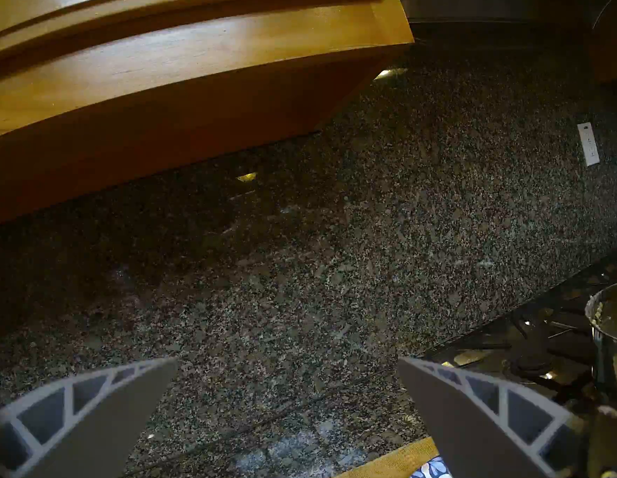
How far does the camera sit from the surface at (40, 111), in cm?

I'd say 23.0 cm.

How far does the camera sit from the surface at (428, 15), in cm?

I'd say 61.0 cm.

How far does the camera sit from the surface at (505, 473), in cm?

I'd say 6.0 cm.

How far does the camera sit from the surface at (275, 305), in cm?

I'd say 56.6 cm.

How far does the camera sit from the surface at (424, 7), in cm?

I'd say 60.2 cm.

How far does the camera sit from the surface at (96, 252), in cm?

I'd say 48.1 cm.

